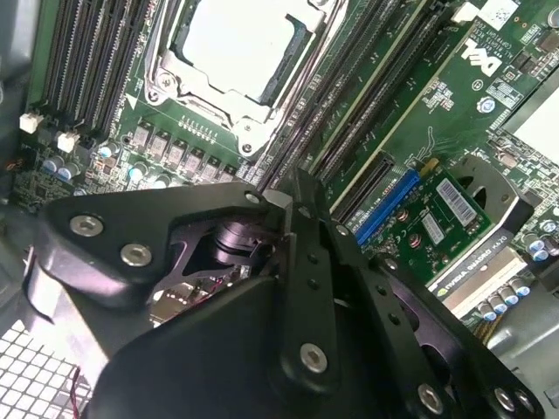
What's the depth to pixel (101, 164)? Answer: 20.4 cm
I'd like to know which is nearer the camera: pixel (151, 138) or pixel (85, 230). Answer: Pixel (85, 230)
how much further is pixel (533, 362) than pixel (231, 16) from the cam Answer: 5.4 cm
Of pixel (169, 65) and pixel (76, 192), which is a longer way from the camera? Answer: Pixel (76, 192)
